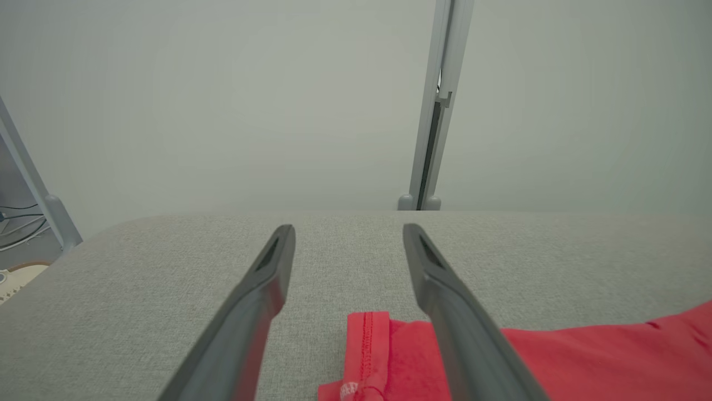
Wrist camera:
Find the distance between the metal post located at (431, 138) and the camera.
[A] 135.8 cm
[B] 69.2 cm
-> B
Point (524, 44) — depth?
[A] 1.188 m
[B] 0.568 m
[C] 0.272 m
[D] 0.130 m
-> B
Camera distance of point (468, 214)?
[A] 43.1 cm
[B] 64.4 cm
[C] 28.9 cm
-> A
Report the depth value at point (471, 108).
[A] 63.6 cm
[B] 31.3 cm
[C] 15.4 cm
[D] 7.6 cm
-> A
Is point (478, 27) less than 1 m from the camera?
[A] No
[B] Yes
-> B
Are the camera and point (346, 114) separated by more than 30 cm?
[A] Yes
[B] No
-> A
